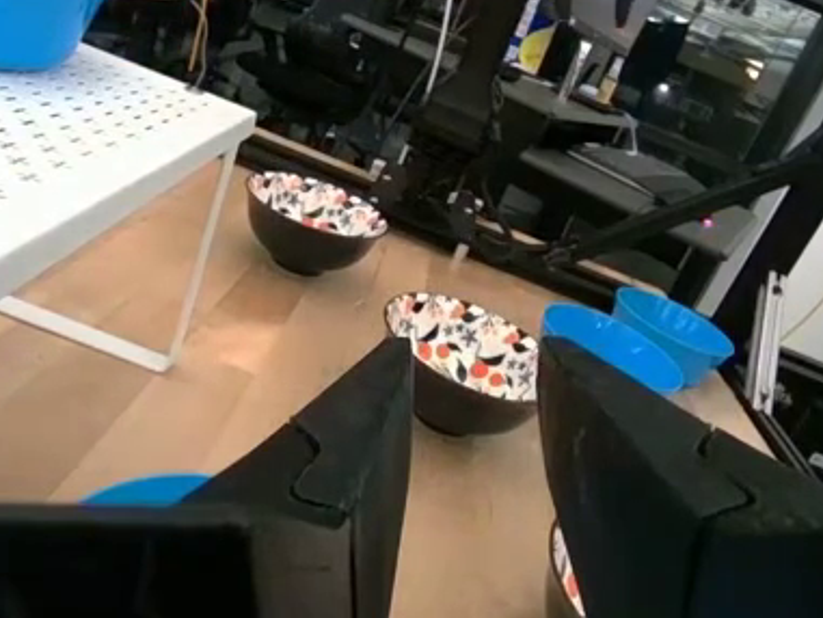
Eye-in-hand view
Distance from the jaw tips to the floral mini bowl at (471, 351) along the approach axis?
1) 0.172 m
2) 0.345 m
2)
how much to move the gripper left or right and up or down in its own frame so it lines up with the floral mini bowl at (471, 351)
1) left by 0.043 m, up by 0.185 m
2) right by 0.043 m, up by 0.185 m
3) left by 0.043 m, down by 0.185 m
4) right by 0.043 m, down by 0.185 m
4)
